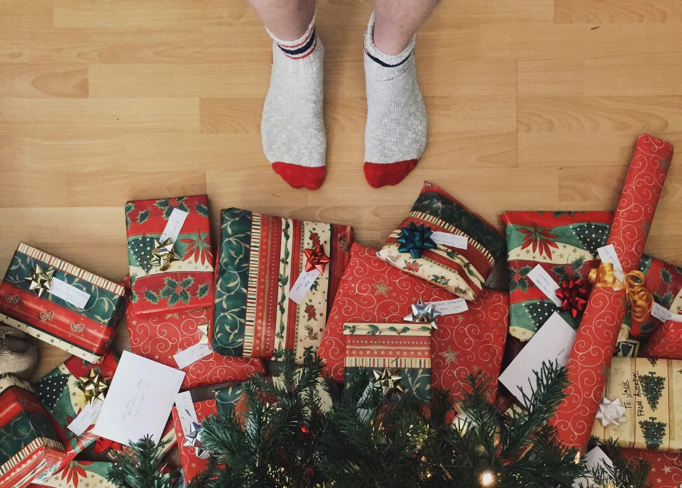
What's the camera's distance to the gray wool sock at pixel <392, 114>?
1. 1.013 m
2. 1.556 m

1

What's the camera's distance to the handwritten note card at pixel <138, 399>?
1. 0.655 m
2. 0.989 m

2

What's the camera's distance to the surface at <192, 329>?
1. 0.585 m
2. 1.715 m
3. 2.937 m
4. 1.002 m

4

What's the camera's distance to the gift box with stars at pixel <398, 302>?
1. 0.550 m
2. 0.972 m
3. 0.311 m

2

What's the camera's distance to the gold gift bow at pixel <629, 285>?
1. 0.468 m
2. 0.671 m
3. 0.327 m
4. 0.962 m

4

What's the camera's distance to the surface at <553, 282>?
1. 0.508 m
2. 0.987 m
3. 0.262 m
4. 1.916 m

2

